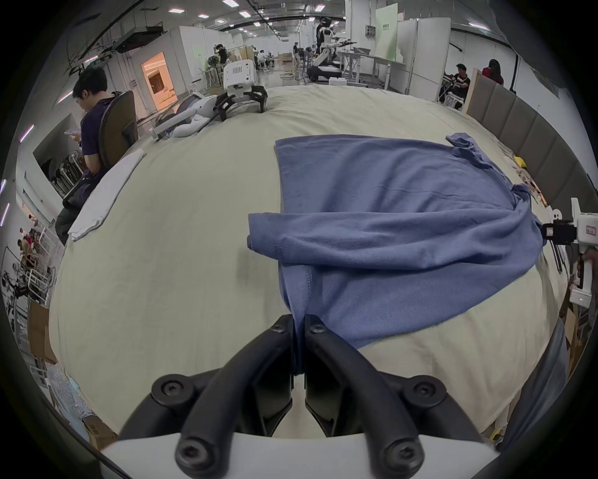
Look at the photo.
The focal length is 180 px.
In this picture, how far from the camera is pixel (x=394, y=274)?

Close to 15.1 cm.

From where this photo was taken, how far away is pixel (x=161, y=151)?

I'd estimate 36.7 cm.

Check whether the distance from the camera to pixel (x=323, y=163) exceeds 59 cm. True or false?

False

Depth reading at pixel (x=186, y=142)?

Looks like 36.0 cm.

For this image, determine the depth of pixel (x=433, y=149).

Close to 26.5 cm.

